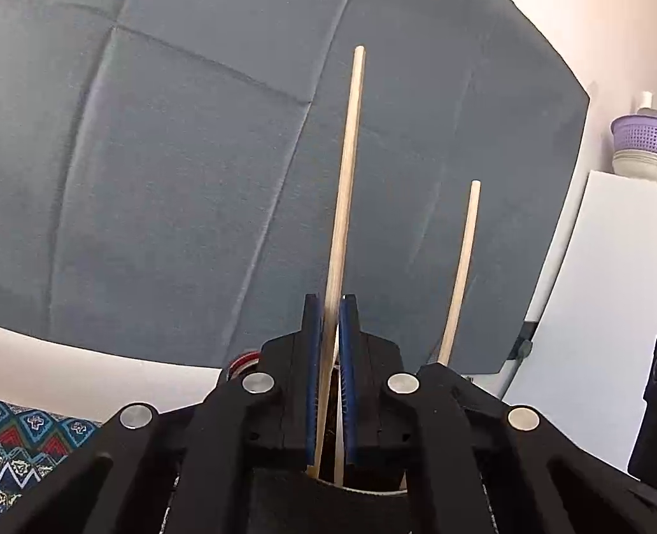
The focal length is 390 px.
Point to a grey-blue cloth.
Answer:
(138, 114)

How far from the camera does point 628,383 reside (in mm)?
586

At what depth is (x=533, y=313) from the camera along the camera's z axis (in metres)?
0.76

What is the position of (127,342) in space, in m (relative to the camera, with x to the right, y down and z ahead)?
(-0.207, 0.084, 0.366)

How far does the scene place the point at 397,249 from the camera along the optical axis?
0.49m

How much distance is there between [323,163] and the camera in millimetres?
400

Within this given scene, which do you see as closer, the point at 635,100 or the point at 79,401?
the point at 79,401

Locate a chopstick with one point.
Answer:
(345, 190)

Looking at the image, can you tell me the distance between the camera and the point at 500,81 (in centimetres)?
49.3

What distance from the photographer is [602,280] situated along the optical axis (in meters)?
0.67

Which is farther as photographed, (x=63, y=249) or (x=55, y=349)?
(x=55, y=349)

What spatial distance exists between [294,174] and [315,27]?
156mm

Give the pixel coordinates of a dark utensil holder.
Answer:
[329,527]

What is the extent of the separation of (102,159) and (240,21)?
180 millimetres

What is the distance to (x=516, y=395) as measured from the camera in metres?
0.79

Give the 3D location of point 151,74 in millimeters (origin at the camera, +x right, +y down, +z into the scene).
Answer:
(-156, -162, 286)

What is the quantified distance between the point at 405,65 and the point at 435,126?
3.50 inches

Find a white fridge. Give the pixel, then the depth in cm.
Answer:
(647, 305), 57.9 cm

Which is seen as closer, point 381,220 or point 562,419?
point 381,220

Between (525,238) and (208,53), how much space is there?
0.60 metres

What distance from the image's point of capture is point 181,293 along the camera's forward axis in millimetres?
376
